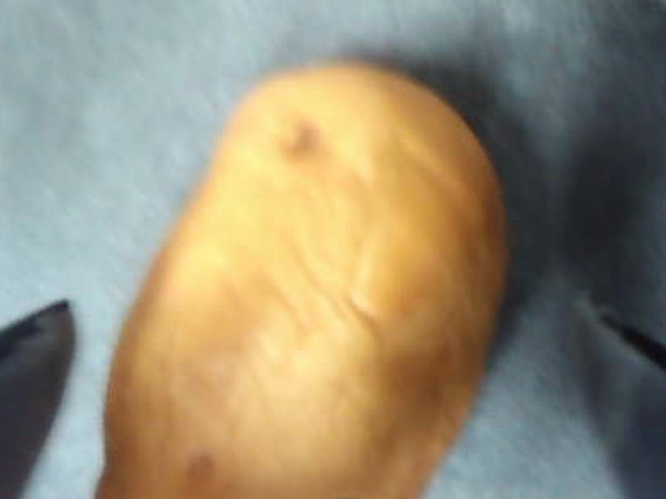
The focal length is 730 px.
Quick one: fingertip distance to the potato near (311, 311)? Round it. Reply in plain English.
The potato near (311, 311) lies roughly 3 cm from the fingertips.
